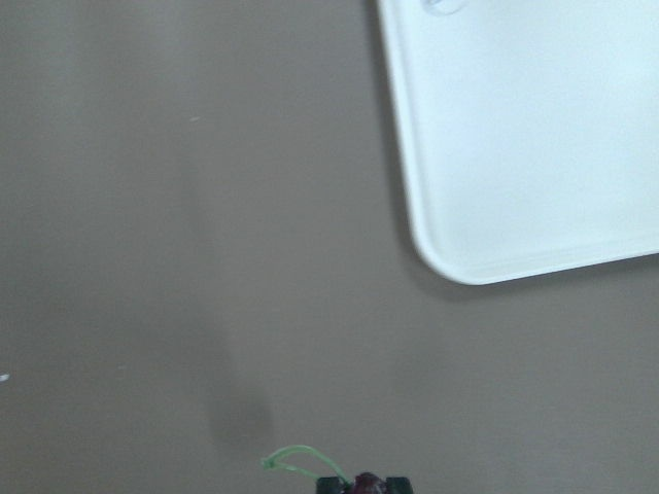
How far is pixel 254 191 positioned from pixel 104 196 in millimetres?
80

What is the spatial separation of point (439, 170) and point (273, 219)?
3.93 inches

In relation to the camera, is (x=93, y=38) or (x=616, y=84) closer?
(x=93, y=38)

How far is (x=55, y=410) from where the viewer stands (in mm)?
239

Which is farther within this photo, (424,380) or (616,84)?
(616,84)

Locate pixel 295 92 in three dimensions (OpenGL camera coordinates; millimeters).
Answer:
(-20, 91, -277)

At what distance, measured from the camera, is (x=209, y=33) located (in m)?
0.277

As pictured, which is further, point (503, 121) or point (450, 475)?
point (503, 121)

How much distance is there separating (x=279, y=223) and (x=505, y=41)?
179 mm

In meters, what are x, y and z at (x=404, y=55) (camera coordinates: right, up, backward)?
(0.044, 0.116, -0.286)

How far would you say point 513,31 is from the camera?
11.64 inches

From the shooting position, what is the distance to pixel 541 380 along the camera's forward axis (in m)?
0.267

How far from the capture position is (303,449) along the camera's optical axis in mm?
249

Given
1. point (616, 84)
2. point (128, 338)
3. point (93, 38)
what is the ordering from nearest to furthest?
point (128, 338)
point (93, 38)
point (616, 84)

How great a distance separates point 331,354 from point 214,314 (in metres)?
0.066

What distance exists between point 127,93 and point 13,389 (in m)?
0.166

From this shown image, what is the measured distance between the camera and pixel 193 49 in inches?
10.81

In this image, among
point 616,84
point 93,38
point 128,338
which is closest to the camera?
point 128,338

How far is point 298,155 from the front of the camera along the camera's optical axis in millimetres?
271

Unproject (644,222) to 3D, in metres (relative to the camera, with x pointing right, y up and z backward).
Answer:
(0.188, 0.016, -0.286)

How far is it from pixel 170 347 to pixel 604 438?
243mm

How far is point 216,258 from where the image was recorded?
25.9 centimetres

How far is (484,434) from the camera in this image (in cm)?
25.9
